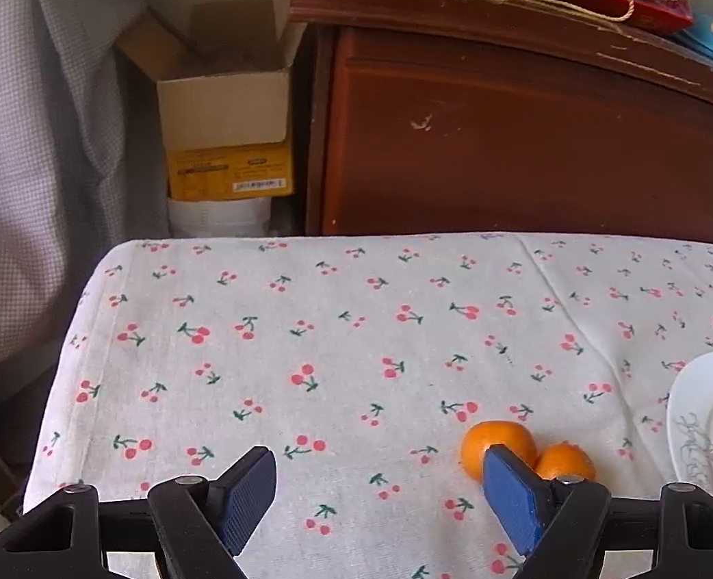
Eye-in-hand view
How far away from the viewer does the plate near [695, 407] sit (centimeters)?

23.8cm

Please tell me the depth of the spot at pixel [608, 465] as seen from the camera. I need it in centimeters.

21.7cm

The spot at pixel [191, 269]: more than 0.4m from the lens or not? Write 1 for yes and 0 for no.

0

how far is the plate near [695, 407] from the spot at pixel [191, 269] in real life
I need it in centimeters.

31.2cm

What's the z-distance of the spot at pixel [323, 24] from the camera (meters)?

0.305m

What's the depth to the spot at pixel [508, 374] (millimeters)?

263mm

